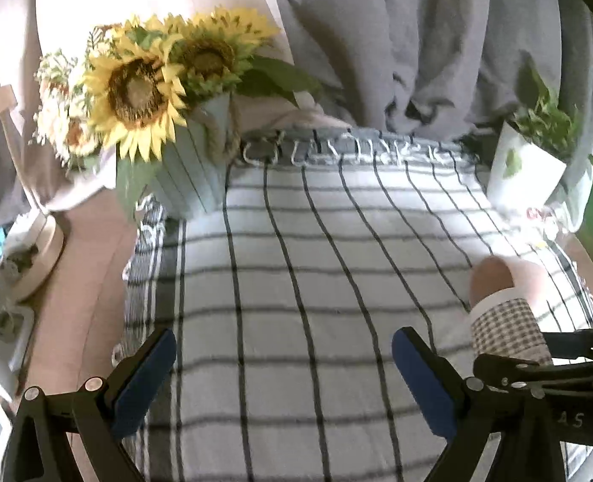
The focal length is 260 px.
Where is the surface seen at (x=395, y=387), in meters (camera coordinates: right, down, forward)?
(0.088, 0.125, 0.189)

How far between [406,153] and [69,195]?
2.166 ft

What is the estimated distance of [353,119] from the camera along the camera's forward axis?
44.6 centimetres

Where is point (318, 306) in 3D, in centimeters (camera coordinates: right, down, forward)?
(2.1, 6.3, 24.6)

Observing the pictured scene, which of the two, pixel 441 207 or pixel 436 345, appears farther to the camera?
pixel 441 207

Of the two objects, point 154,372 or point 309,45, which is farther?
point 309,45

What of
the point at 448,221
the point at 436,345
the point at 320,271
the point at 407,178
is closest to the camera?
the point at 436,345

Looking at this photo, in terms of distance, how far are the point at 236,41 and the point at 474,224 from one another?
0.39 metres

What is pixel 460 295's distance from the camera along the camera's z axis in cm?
25.3

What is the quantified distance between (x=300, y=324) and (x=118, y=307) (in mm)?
203

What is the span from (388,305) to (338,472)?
0.540ft

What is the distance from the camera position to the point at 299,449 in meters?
0.15

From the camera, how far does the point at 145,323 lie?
0.730ft

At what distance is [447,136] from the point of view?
425 mm

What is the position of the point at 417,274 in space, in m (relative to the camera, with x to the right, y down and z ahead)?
(0.138, 0.037, 0.274)

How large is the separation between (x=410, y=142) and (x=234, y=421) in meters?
0.50

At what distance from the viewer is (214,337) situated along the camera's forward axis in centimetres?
21.8

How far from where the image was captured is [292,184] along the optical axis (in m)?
0.39

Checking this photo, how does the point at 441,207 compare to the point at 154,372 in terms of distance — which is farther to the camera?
the point at 441,207

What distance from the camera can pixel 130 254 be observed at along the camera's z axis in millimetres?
292

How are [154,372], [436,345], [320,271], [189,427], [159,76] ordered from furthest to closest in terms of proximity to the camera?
[320,271]
[436,345]
[189,427]
[159,76]
[154,372]

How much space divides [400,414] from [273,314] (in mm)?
150

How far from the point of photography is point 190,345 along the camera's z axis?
0.692ft
